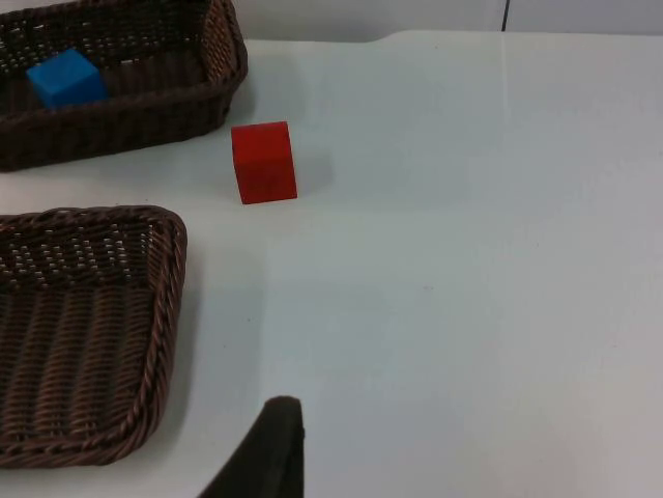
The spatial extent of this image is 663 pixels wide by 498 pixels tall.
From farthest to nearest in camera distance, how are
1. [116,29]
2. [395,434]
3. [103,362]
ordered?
1. [116,29]
2. [103,362]
3. [395,434]

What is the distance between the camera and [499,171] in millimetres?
568

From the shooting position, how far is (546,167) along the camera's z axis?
0.569 meters

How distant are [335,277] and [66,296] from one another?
0.677ft

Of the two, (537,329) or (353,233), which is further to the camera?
(353,233)

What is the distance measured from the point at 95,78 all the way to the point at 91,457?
14.54 inches

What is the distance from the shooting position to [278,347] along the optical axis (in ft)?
1.508

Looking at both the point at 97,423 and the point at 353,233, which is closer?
the point at 97,423

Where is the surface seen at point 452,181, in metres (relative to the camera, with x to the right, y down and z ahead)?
(0.109, -0.076, 0.564)

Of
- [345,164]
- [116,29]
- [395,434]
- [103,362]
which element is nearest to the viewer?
[395,434]

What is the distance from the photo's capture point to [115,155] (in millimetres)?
609

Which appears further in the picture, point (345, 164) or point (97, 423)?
point (345, 164)

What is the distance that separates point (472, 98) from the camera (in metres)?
0.640

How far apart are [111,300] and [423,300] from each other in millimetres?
237

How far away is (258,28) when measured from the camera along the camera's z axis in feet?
2.458

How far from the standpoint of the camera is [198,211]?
0.555 metres

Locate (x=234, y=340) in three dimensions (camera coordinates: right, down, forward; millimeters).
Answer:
(-70, 55, 465)

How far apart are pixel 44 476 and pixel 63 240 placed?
16.8cm

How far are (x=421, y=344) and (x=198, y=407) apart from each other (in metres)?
0.162

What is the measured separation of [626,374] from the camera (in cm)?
43.2

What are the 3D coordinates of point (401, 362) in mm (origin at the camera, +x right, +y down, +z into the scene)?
(50, 68, 446)

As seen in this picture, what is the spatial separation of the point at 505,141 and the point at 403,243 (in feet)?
0.531

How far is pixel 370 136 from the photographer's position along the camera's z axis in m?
0.610
